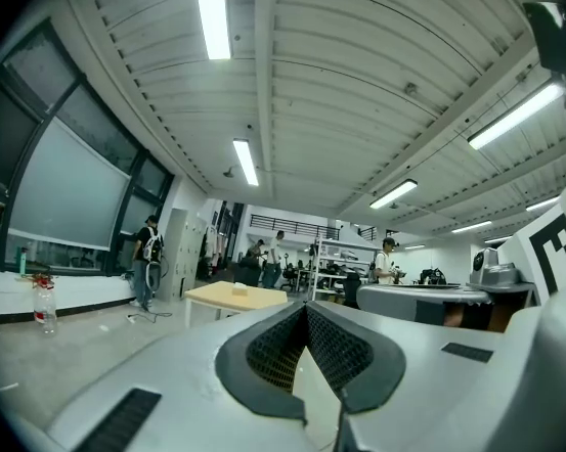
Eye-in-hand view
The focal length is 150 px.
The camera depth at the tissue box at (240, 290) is 1.58 m.
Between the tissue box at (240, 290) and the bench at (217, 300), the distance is 0.32 m.
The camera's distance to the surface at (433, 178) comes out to 1.83 m.
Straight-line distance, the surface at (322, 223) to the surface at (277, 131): 4.24 m.
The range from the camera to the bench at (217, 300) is 1.29 m.
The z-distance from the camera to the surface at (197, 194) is 3.63 m.
